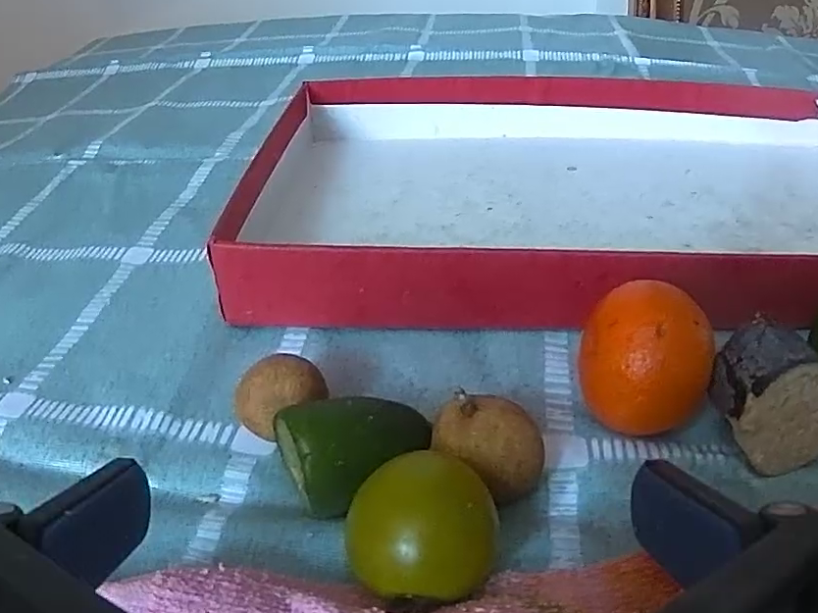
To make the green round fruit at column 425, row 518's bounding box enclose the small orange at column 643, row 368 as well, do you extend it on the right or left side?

right

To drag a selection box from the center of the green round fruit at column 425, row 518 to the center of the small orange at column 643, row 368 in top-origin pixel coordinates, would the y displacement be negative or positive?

negative

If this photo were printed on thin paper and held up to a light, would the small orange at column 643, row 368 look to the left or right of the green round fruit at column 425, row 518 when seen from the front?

right

